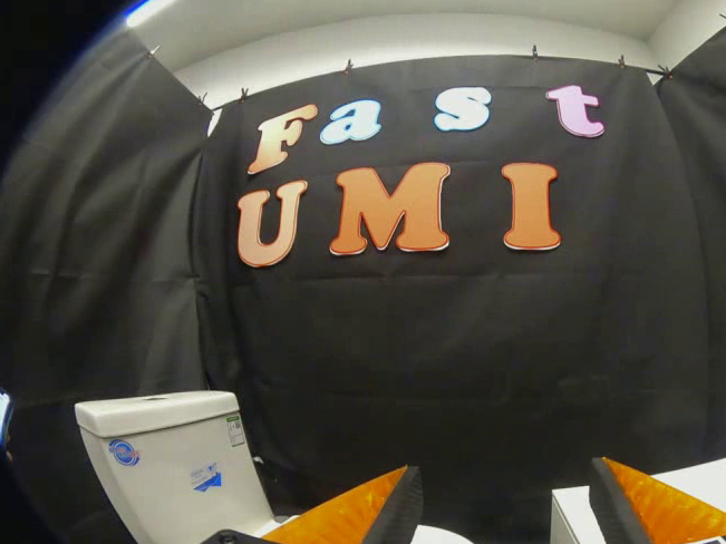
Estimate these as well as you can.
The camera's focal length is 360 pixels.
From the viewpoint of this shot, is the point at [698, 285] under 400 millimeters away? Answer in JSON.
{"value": false}
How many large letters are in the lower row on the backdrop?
Three letters.
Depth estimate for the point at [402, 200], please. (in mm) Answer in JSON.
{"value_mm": 1234}
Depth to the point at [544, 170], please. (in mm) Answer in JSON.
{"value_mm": 1054}
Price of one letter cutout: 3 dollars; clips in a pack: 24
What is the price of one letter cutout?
3 dollars.
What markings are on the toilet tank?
The tank has a few stickers on it, including a round blue one.
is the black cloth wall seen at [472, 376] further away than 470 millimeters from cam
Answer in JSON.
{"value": true}
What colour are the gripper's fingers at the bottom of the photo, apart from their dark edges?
The gripper's fingers are orange.
